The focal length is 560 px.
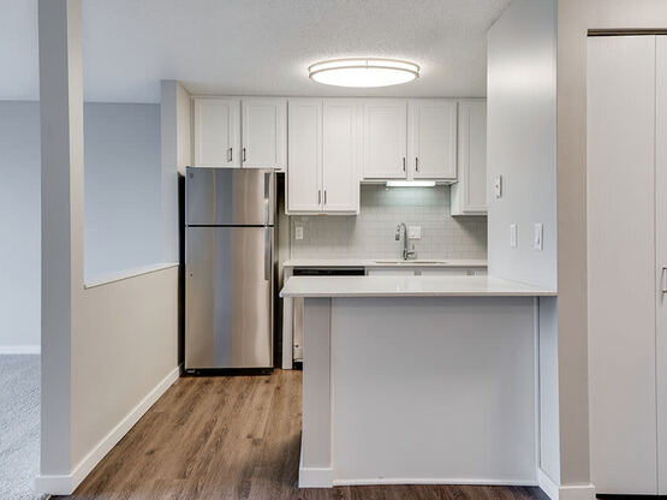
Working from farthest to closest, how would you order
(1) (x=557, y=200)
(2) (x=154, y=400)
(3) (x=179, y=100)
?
(3) (x=179, y=100) → (2) (x=154, y=400) → (1) (x=557, y=200)

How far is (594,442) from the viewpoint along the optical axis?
2.33m

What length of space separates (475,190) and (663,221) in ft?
8.70

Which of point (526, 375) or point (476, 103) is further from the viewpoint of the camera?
point (476, 103)

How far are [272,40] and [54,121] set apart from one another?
156 cm

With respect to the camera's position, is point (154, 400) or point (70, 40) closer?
point (70, 40)

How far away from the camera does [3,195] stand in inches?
203

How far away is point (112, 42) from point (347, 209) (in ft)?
7.39

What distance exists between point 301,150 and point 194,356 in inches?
75.9

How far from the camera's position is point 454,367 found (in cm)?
250

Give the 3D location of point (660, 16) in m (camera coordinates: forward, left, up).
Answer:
(2.27, -1.33, 0.95)

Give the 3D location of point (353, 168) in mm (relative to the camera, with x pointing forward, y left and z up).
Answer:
(4882, -178, 706)

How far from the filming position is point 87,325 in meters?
2.63

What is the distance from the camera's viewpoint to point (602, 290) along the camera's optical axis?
231 cm

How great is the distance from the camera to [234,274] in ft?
14.7

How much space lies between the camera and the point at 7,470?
2.63 metres

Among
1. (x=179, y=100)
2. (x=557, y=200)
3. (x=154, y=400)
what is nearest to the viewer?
(x=557, y=200)

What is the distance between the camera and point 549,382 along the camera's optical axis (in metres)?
2.37

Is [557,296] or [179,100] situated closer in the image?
[557,296]

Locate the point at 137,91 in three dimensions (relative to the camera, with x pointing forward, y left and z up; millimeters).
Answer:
(4791, 1672, 1349)

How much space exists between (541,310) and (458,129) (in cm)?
281

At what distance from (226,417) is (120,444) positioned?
2.12 feet

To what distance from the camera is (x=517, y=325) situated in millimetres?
2495
